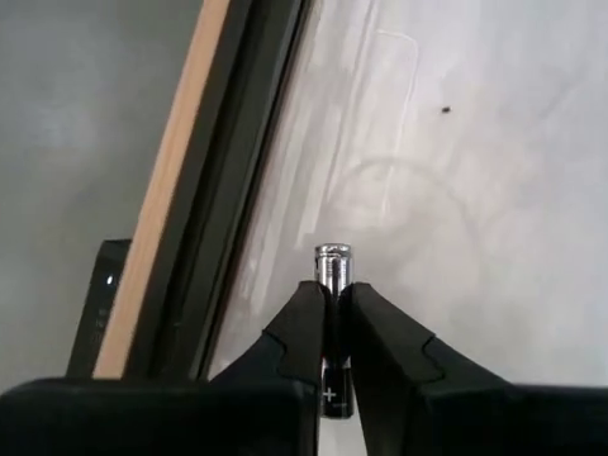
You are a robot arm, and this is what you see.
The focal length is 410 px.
How much farther off is pixel column 509, row 88 than pixel column 357, row 388?
About 4.6 cm.
How much farther off is pixel column 105, row 81 than pixel column 213, row 186?
About 93.4 cm.
How much farther off is pixel column 590, row 208 than pixel column 317, row 317?
About 4.4 cm.
How much farther off is pixel column 123, row 188 than the silvery cap at column 331, row 285?
About 92.7 cm.
